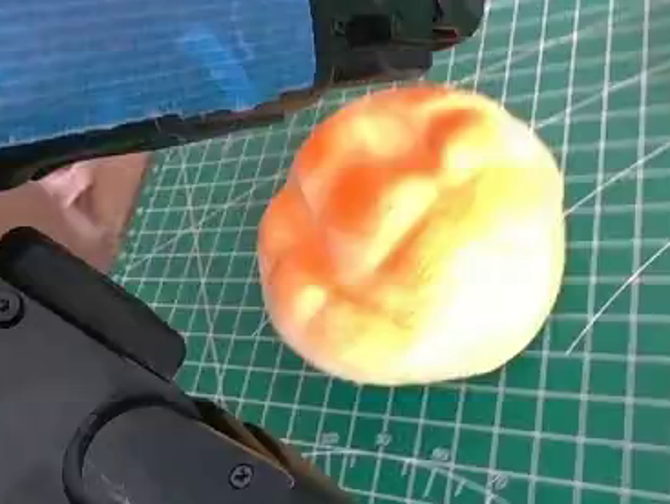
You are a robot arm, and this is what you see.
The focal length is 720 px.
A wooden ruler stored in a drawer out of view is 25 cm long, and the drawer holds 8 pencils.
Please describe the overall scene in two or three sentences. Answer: A rounded, bun-like object with orange, yellow and very bright white areas rests on a green mat printed with a pale grid. Dark gripper parts enter from the left and the top, and the upper one has a blue ridged surface. The object lies between and to the right of these parts.
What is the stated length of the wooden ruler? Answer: 25 cm
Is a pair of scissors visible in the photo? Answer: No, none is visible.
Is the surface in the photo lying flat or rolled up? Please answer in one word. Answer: Flat
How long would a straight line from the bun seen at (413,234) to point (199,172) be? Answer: Straight line: 136 millimeters.
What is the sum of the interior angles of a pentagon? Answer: The interior angles of a pentagon sum to 540 degrees.
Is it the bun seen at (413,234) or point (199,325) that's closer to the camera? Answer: The bun seen at (413,234) is nearer the lens.
